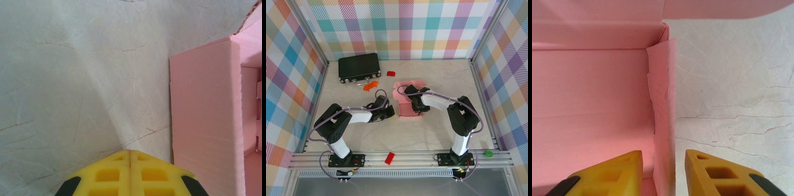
> Who's closer to the camera, the spot at pixel <699, 167> or the bare table at <736, 81>?
The spot at pixel <699, 167>
> dist the paper box at <593, 94> to the spot at pixel <624, 45>?
38 mm
> dist the spot at pixel <696, 82> to the bare table at <736, 81>?
34 mm
> How much farther off is the spot at pixel <624, 45> than the spot at pixel <671, 96>?
23 mm
> How far apart are the spot at pixel <692, 89> and the spot at pixel <699, 167> in real space, point to point?
63 mm
> depth from camera for the spot at pixel <550, 113>
104 mm
> how far is the spot at pixel <671, 96> from the spot at pixel <673, 178> in real life
43 mm
